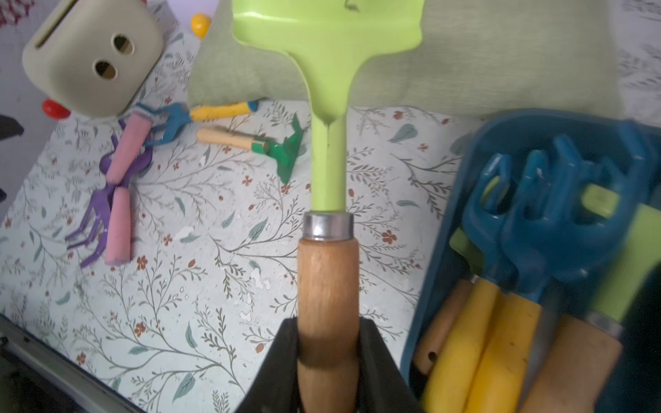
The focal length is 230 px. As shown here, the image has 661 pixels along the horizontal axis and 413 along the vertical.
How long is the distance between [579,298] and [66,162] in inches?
27.90

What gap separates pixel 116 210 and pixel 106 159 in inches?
3.78

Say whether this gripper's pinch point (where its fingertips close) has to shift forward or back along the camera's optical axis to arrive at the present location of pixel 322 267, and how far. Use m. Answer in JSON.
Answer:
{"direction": "back", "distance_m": 0.027}

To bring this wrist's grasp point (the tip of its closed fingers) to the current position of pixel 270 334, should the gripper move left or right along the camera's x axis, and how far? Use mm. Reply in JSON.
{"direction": "left", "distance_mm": 62}

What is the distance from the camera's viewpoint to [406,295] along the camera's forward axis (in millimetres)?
226

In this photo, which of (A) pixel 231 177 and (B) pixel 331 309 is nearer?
(B) pixel 331 309

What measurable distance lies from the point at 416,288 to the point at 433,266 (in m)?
0.07

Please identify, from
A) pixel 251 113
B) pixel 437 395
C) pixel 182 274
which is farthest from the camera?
pixel 251 113

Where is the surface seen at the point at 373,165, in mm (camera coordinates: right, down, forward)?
(53, -40, 271)

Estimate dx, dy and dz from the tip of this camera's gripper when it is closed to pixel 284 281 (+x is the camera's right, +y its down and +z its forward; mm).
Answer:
(-49, 33, 165)

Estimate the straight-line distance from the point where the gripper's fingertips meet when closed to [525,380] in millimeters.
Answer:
153

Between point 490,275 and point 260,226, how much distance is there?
237 millimetres

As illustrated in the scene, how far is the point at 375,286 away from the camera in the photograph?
0.771ft

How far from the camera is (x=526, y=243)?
0.17 meters

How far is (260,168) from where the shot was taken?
31.1 cm

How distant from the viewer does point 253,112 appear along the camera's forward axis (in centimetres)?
34.2

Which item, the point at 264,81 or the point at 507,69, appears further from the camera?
the point at 264,81

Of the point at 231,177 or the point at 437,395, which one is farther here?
the point at 231,177

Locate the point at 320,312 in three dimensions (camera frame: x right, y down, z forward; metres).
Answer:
(-0.002, 0.030, 0.068)

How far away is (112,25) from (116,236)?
30.8 centimetres

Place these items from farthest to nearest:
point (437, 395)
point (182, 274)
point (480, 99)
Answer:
1. point (182, 274)
2. point (480, 99)
3. point (437, 395)

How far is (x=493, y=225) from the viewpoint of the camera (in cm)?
19.9

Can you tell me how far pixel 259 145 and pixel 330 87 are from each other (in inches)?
9.48

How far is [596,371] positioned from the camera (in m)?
0.13

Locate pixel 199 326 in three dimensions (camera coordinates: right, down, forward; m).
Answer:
(-0.151, 0.136, 0.271)

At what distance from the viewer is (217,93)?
11.12 inches

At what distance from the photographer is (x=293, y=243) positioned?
27.0cm
